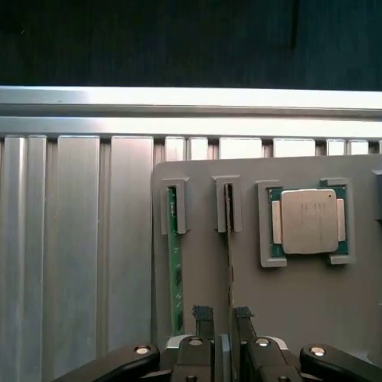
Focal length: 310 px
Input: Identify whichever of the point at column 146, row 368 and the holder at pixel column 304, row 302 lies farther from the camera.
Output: holder at pixel column 304, row 302
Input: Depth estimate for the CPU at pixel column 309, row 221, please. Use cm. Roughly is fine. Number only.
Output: 20
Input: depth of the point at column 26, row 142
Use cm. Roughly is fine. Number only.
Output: 24
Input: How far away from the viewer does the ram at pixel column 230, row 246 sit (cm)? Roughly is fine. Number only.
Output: 21
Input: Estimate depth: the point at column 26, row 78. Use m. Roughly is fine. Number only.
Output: 1.11
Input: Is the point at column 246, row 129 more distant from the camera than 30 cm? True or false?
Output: False.
